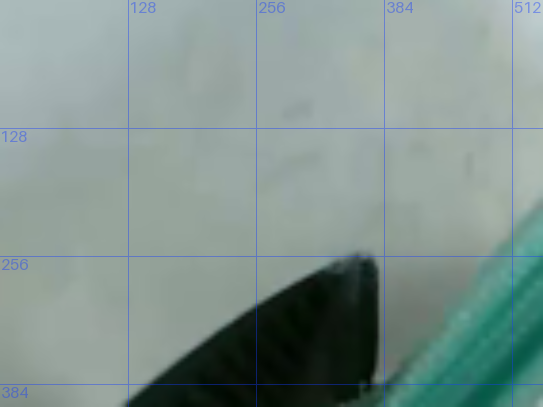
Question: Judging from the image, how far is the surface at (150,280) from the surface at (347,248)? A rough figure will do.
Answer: 76 millimetres

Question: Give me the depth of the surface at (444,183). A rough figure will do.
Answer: 321 millimetres

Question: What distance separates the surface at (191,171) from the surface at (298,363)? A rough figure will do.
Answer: 244 millimetres

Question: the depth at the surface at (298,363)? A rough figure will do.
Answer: 117 millimetres

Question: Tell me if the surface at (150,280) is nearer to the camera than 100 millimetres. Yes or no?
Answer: no

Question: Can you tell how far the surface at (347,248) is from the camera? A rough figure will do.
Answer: 331 millimetres

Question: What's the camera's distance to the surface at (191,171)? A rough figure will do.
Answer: 357 millimetres

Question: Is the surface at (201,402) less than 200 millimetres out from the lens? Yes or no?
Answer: yes

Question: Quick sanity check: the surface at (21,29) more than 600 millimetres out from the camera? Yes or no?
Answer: no

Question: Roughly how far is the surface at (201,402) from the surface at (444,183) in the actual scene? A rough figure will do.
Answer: 226 millimetres

